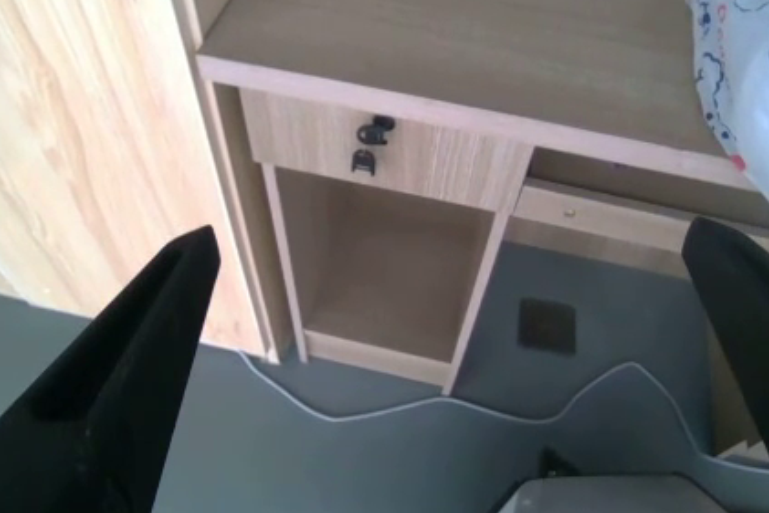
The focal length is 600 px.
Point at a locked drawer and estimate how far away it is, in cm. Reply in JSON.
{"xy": [435, 163], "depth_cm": 59.1}
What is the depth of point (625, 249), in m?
1.238
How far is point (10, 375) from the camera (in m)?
1.070
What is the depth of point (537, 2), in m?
0.606
